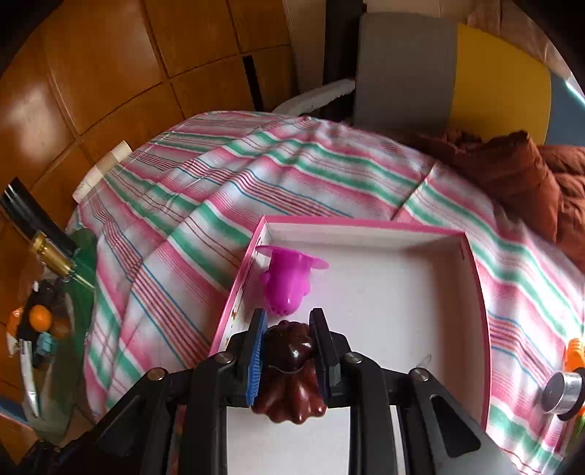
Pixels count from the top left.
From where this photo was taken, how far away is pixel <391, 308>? 158mm
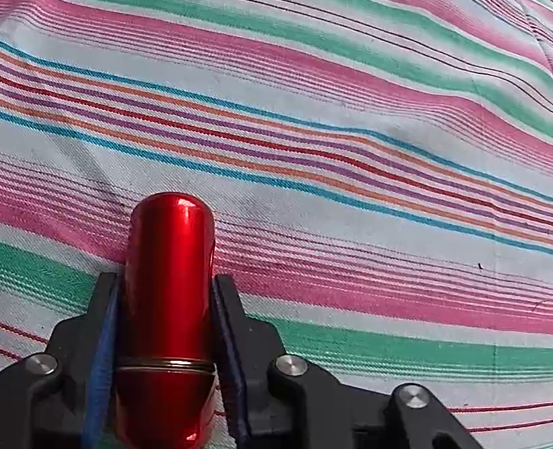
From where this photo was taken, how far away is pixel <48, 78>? 137mm
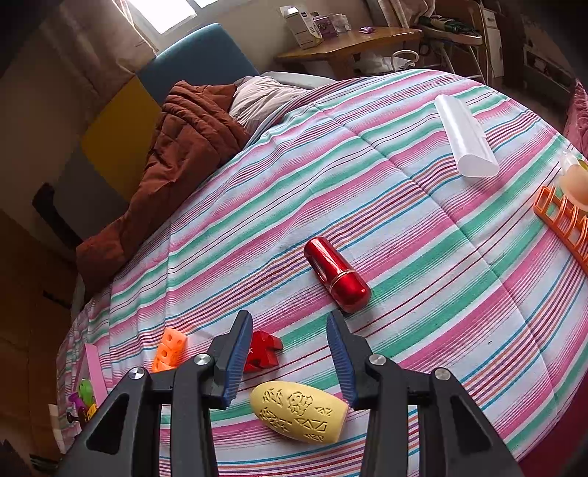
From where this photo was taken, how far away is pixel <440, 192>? 178mm
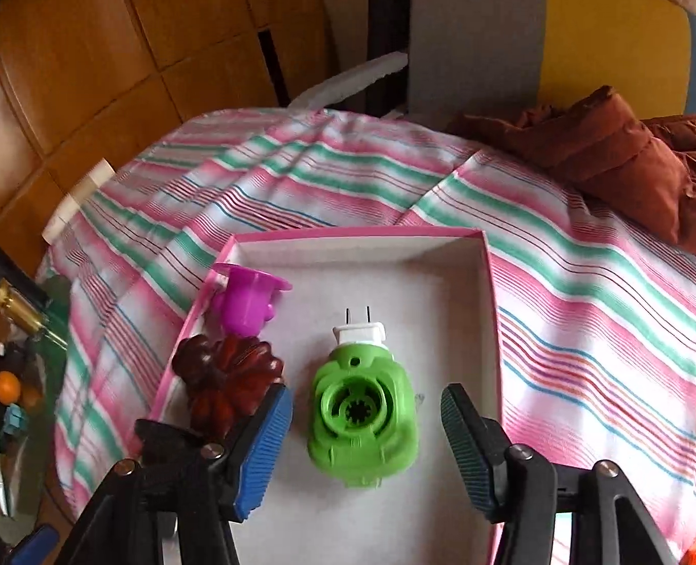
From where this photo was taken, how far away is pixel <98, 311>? 279mm
